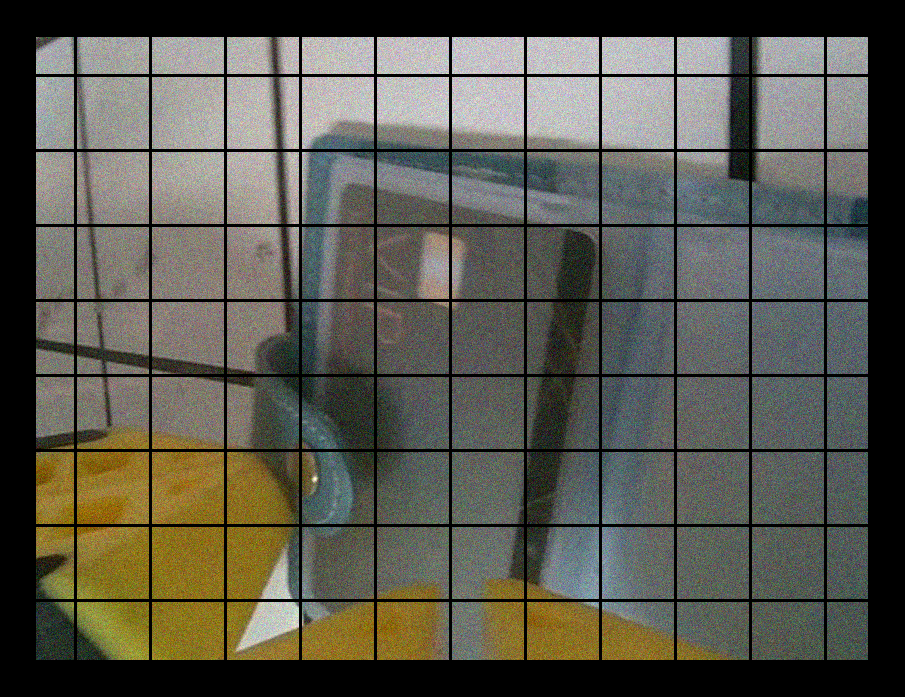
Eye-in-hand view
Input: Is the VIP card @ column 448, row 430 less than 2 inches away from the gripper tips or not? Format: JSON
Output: {"result": true}
